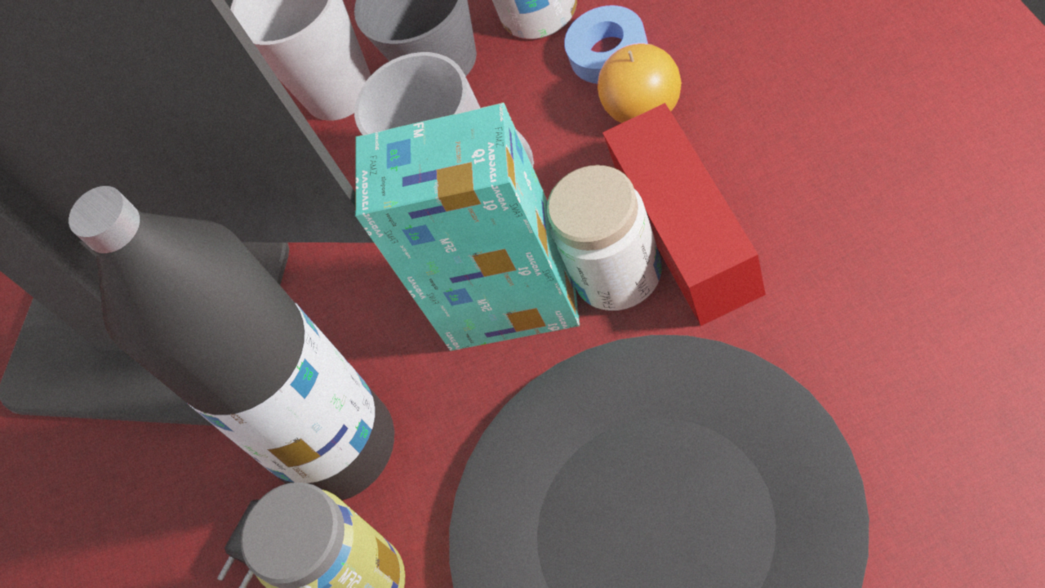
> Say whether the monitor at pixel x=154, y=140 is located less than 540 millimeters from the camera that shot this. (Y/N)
N.
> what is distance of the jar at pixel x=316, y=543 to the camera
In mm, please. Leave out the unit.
706
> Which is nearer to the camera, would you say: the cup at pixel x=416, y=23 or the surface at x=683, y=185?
surface at x=683, y=185
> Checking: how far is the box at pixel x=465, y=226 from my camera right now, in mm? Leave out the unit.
745
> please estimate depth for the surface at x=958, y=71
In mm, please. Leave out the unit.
884
